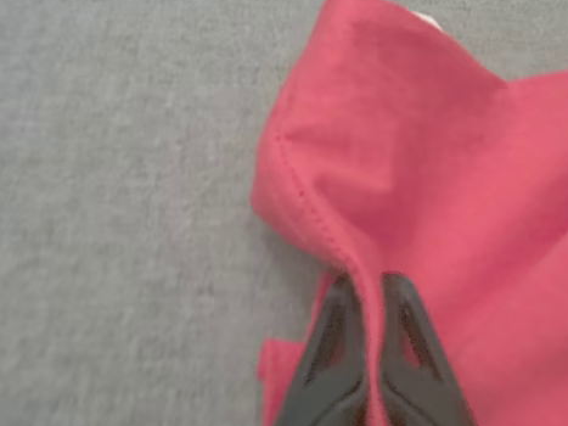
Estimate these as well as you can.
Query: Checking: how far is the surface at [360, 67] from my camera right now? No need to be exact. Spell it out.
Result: twelve centimetres
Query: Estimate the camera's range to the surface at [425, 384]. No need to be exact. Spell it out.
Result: seven centimetres
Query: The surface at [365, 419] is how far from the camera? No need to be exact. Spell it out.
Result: seven centimetres
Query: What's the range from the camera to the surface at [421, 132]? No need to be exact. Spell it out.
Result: thirteen centimetres
